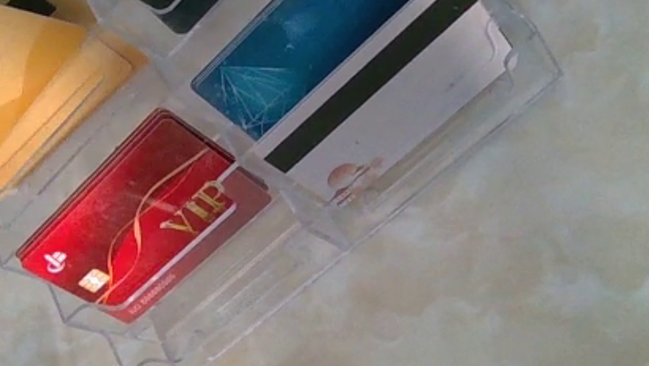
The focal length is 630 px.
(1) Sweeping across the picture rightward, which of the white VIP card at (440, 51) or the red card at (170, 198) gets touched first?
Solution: the red card
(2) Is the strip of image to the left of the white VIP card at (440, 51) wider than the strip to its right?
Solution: yes
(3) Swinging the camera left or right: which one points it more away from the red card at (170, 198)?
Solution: right
